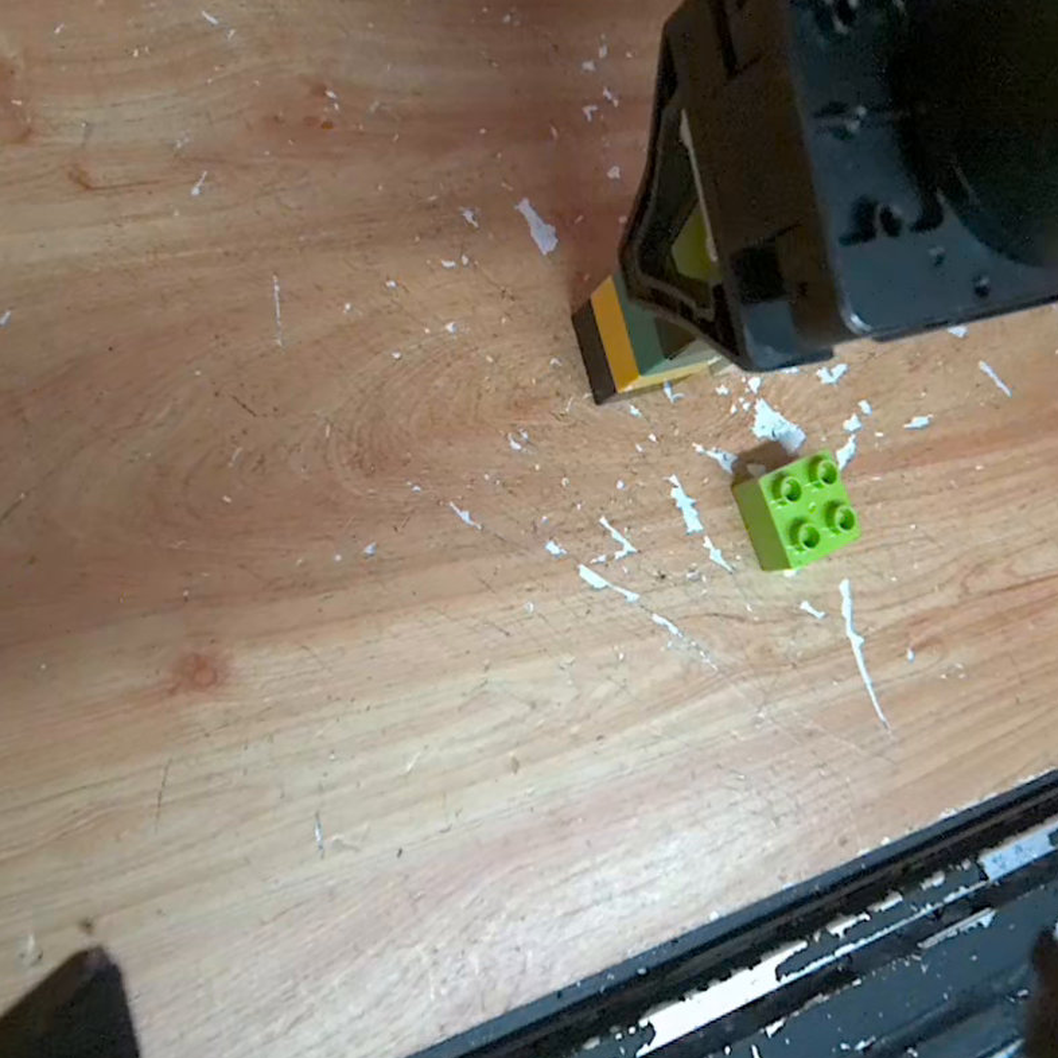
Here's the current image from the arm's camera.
**Question:** Is the loose lime brick at <800, 509> more than 20 millimetres wide, edge to edge?
Options: Yes | No
**Answer:** Yes

**Question:** i need the depth for the black rail at <794, 1039>
Options: 1249 millimetres | 616 millimetres | 2532 millimetres | 304 millimetres
**Answer:** 304 millimetres

**Question:** Report the depth value at the loose lime brick at <800, 509>.
Options: 309 millimetres | 185 millimetres | 518 millimetres | 868 millimetres
**Answer:** 309 millimetres

